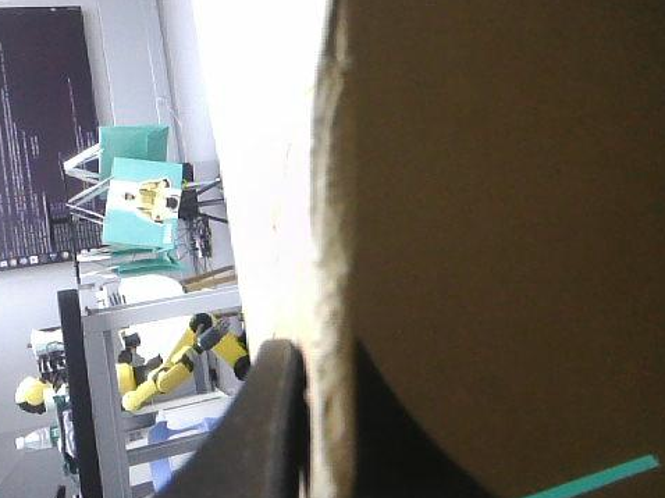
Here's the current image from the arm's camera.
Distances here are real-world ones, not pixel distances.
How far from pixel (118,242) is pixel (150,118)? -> 1.94 meters
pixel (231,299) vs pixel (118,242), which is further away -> Pixel (118,242)
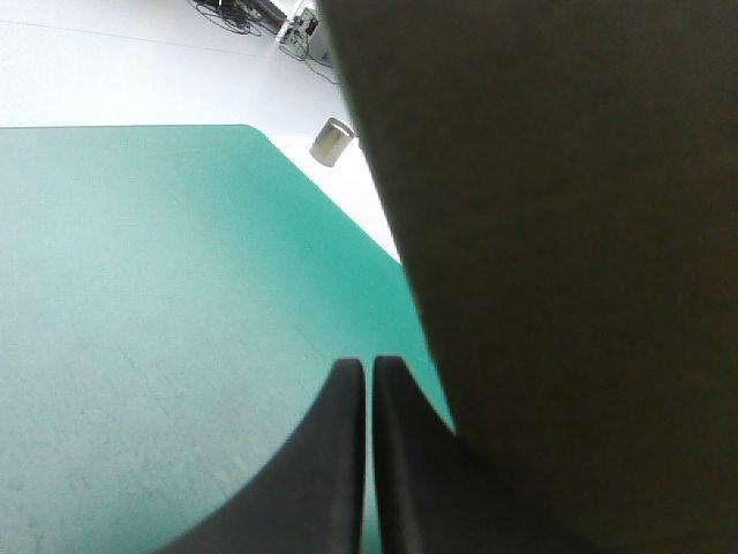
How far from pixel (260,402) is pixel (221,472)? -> 0.07 meters
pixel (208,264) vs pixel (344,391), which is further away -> Pixel (208,264)
